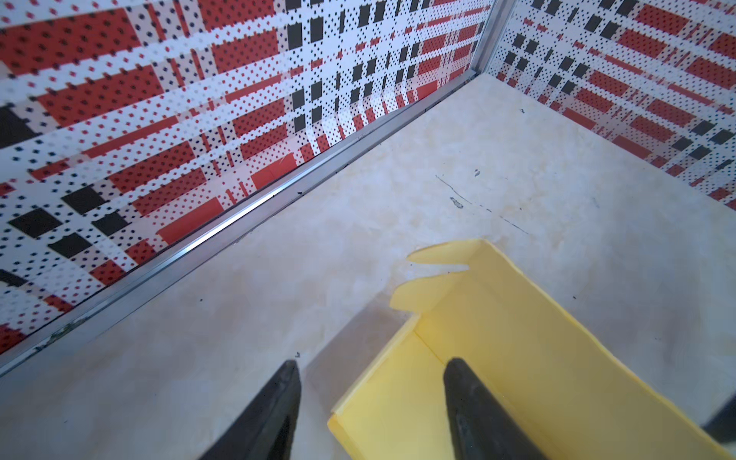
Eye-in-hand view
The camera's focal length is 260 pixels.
Q1. Depth estimate for the spot at pixel (453,20), please. [cm] A rough figure will do. Write numbers in words.
A1. Forty-eight centimetres

Q2. Depth estimate for the spot at pixel (517,117), please. [cm] A rough figure will do. Write numbers in words.
A2. Fifty-one centimetres

Q3. Depth estimate for the spot at pixel (211,239), please. [cm] A rough figure will do. Write numbers in words.
A3. Thirty centimetres

Q4. Depth estimate for the spot at pixel (397,115), please. [cm] A rough figure will do. Write numbers in words.
A4. Forty-seven centimetres

Q5. Depth estimate for the spot at pixel (396,84), please. [cm] A rough figure will do. Write numbers in words.
A5. Forty-seven centimetres

Q6. Depth estimate for the spot at pixel (450,388), please. [cm] A rough figure will do. Write numbers in words.
A6. Eight centimetres

Q7. So is the spot at pixel (670,148) further from the camera than 31 centimetres, would you say? Yes or no?
A7. Yes

